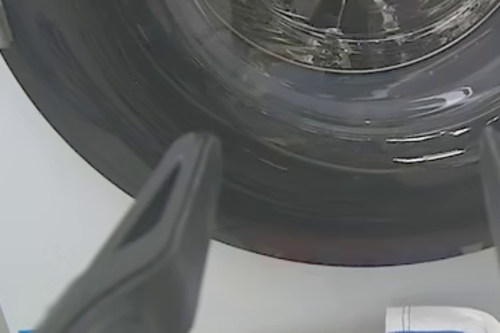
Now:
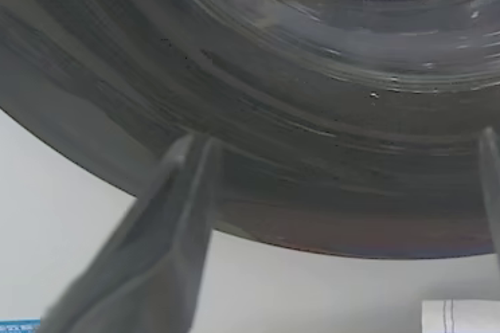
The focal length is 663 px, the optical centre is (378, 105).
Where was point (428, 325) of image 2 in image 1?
[390, 325]
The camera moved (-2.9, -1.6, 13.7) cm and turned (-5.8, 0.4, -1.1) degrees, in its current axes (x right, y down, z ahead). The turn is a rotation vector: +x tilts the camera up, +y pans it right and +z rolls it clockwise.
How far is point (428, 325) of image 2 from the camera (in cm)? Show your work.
Same point in image 1: (390, 325)
Lens distortion: small
Without the rotation = (390, 325) rotated by (5.8, -0.4, 1.1) degrees = (382, 253)
Parallax in y = 253 - 325 = -72 px
Pixels from centre = 253 - 105 = 148 px
Depth = (focal length · move down - pixels from centre · move ahead) / parallax = (663 · (-1.6) - 148 · 13.7) / (-72) = (-1060.8 - 2027.6) / (-72) = -3088.4 / (-72) = 42.9 cm
